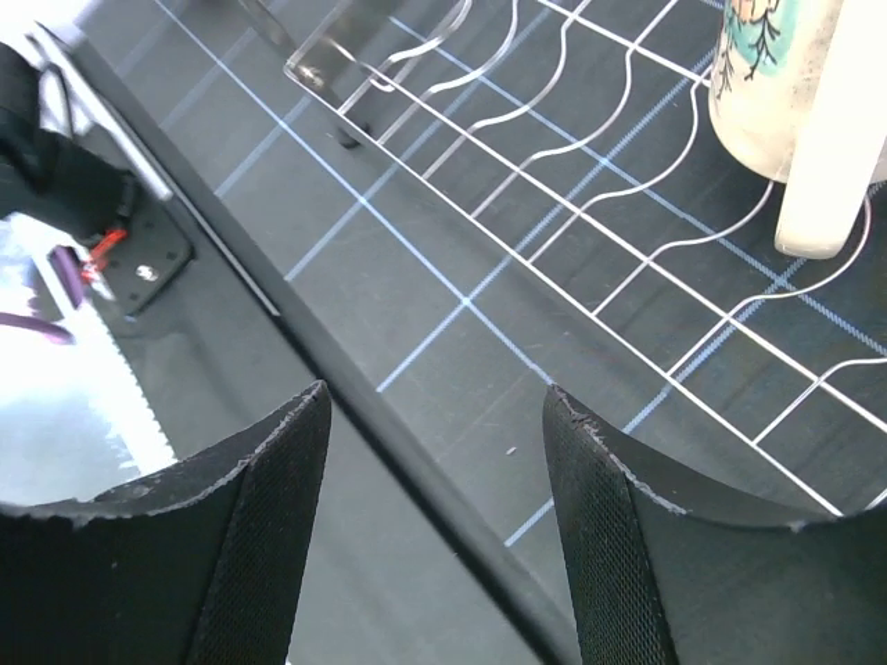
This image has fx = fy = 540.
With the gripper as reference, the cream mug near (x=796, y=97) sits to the right.
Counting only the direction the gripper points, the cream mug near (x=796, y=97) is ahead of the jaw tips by 9.0 centimeters.
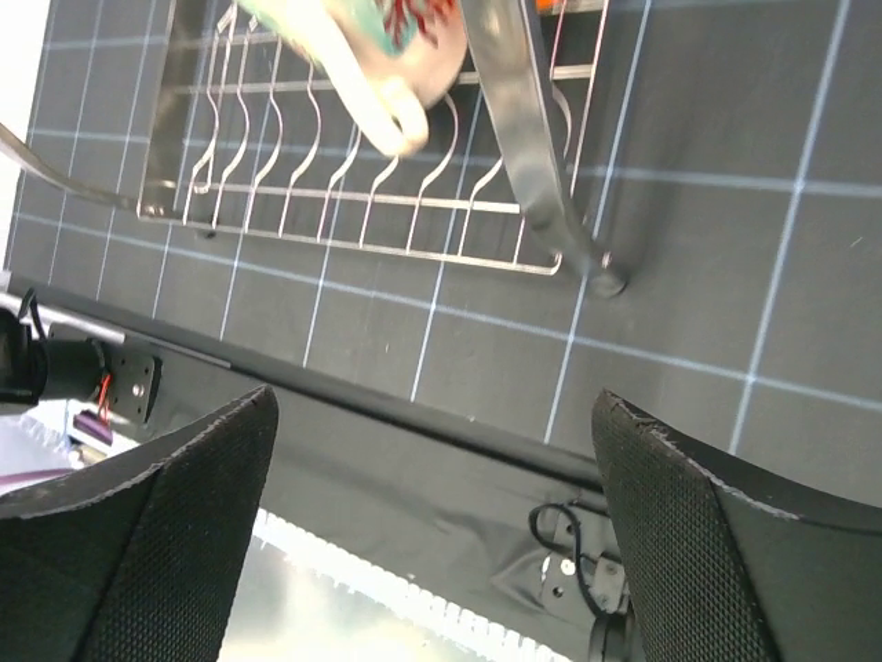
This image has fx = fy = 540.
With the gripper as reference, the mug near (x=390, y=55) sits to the left.
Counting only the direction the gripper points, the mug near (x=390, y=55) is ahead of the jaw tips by 22.6 centimeters.
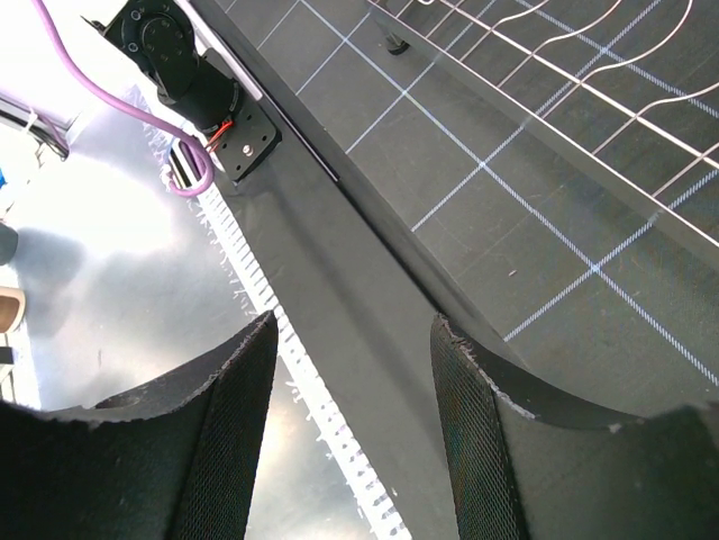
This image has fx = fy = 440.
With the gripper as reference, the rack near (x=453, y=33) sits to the right.
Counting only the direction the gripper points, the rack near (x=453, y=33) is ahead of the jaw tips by 30.3 centimeters.
